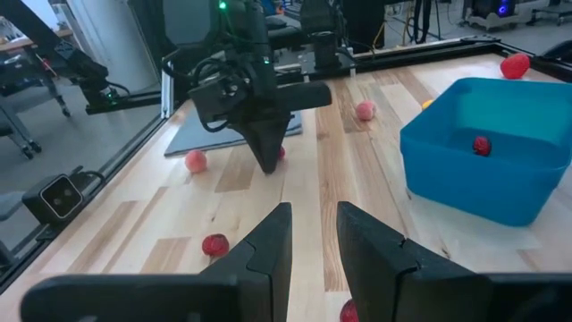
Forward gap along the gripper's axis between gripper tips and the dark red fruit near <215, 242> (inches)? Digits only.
5
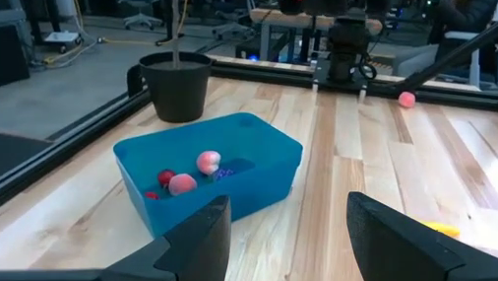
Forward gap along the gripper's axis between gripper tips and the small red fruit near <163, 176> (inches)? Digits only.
10
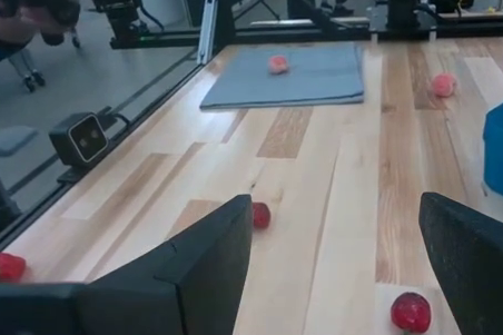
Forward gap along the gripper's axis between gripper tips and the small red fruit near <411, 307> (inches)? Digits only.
3
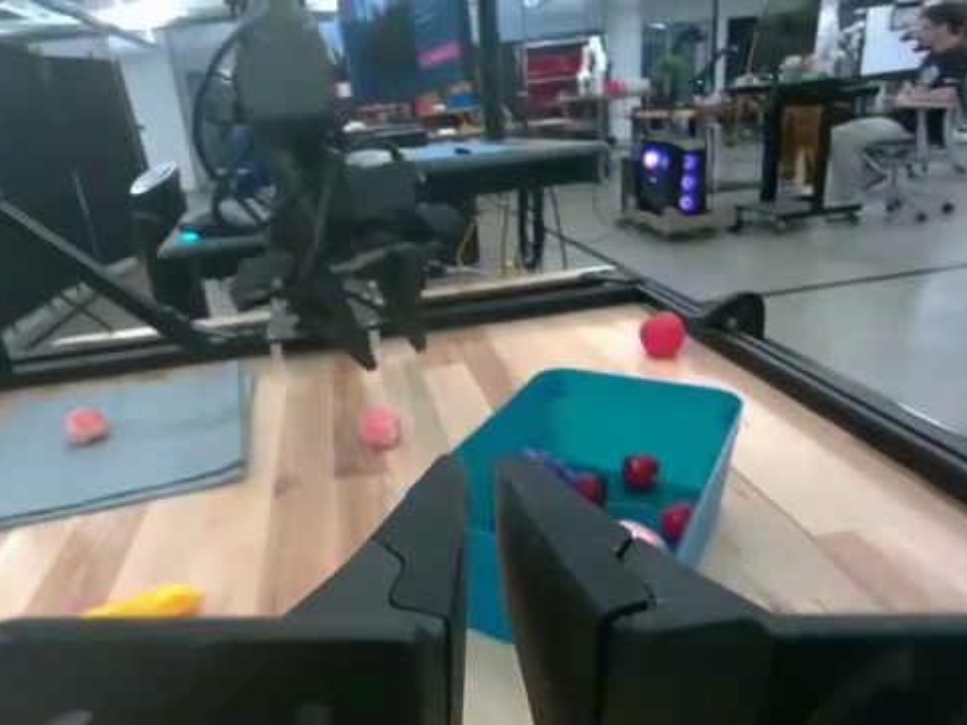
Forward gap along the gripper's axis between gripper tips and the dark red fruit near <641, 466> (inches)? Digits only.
10
